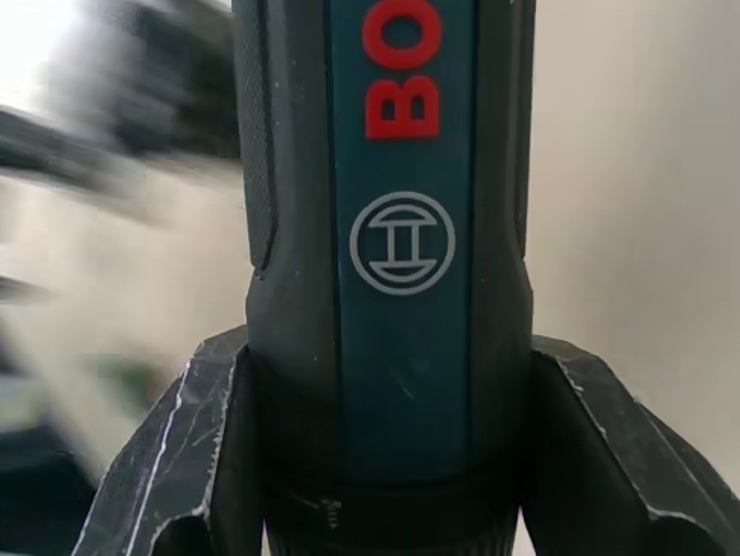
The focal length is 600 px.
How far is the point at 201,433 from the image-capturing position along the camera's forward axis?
0.202 ft

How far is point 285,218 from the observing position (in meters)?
0.065

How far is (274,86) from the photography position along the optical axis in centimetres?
6.2

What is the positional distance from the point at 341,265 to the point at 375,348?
1.0 centimetres

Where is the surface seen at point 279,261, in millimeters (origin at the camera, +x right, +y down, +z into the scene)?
(-10, -2, 67)

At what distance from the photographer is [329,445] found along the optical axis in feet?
0.232

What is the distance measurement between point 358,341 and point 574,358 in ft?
0.091

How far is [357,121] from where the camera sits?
0.200ft

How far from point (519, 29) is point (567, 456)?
4.7 centimetres

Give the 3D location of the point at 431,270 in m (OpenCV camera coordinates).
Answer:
(0.007, -0.001, 0.065)

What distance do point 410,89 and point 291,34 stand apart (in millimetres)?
13

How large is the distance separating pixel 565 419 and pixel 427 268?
2.4 cm

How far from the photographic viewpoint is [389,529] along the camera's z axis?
7.4cm

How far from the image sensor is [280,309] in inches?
2.69

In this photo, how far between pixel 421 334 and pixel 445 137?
21 millimetres

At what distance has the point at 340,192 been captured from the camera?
0.062 m

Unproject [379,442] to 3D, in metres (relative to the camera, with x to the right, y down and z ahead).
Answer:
(0.001, 0.019, 0.070)

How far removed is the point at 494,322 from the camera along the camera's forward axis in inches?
2.71
